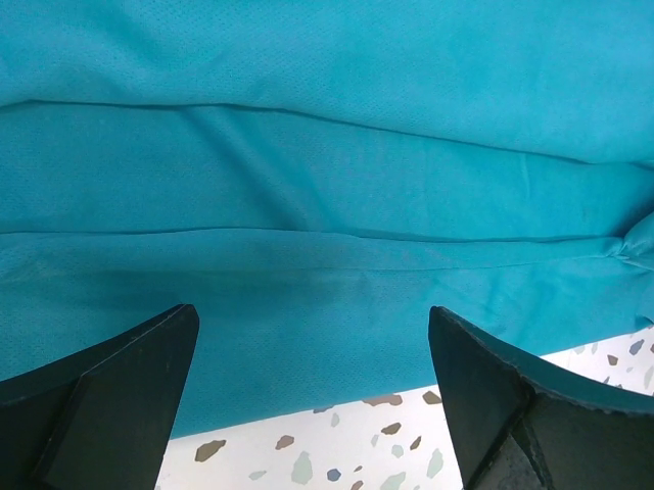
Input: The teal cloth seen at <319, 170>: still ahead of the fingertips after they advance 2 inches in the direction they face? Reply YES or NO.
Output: YES
